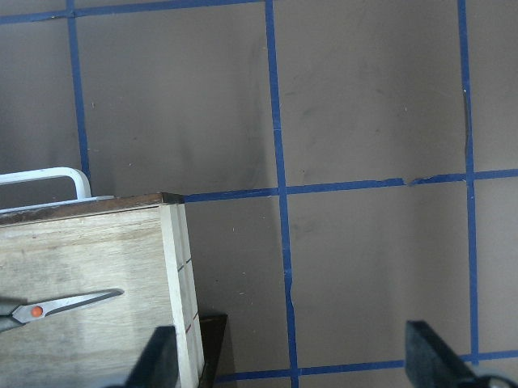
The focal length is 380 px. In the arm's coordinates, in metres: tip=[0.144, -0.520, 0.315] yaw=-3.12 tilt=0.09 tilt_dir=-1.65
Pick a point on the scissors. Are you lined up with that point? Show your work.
Scissors: at (14, 314)
Spot straight below the gripper: (270, 238)
Offset right in the picture ≈ -0.246 m
Offset up in the picture ≈ -0.052 m
Picture right, in the arm's axes = (cos(yaw), sin(yaw)) = (cos(-3.12), sin(-3.12)) = (-1.000, -0.022)
Picture up, in the arm's axes = (-sin(yaw), cos(yaw)) = (0.022, -1.000)
Move = offset right · picture right + offset up · picture up = -0.246 · (-1.000, -0.022) + (-0.052) · (0.022, -1.000) = (0.245, 0.057) m
Goal = tip + move = (0.144, -0.520) + (0.245, 0.057) = (0.389, -0.463) m
Length of the move = √(0.245² + 0.057²) = 0.252 m
Lined up (within 0.02 m)? 0.252 ≥ 0.02, so no
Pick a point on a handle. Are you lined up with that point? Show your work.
Handle: at (79, 179)
Spot straight below the gripper: (270, 238)
Offset right in the picture ≈ -0.166 m
Offset up in the picture ≈ 0.074 m
Picture right, in the arm's axes = (cos(yaw), sin(yaw)) = (cos(-3.12), sin(-3.12)) = (-1.000, -0.022)
Picture up, in the arm's axes = (-sin(yaw), cos(yaw)) = (0.022, -1.000)
Move = offset right · picture right + offset up · picture up = -0.166 · (-1.000, -0.022) + 0.074 · (0.022, -1.000) = (0.168, -0.070) m
Goal = tip + move = (0.144, -0.520) + (0.168, -0.070) = (0.312, -0.590) m
Length of the move = √(0.168² + (-0.070)²) = 0.182 m
Lined up (within 0.02 m)? 0.182 ≥ 0.02, so no
